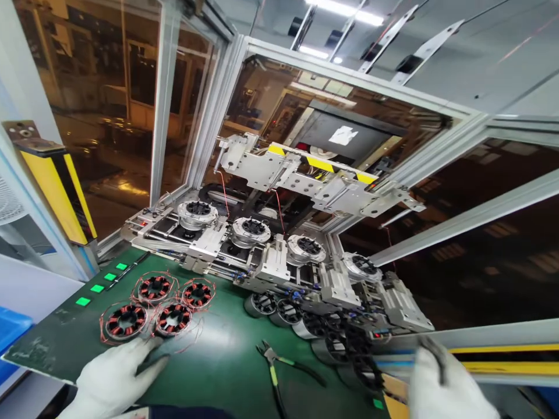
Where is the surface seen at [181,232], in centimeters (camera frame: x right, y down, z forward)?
(-29.6, 9.5, 50.8)

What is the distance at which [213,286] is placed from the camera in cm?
40.0

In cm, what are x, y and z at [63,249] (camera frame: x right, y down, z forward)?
(-47.3, 12.1, 29.8)

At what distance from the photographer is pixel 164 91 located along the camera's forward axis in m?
0.41

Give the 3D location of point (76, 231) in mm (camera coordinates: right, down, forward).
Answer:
(-366, 54, 250)

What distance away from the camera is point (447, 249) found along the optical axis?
3263 millimetres

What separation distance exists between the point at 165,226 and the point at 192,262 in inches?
10.42

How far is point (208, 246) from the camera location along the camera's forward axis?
0.35 m

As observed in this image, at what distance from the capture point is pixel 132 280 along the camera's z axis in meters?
0.36

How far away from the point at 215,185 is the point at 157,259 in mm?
579

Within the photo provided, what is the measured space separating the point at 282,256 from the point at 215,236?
0.16 metres

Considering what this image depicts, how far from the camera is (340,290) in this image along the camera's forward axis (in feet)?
1.40

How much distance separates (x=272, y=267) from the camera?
384 millimetres

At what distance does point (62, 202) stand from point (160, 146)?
42.8cm

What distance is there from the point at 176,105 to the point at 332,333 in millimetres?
3518

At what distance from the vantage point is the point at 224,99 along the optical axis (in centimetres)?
73.1

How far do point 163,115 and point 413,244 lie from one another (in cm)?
102.9

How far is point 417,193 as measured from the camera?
416.8 cm
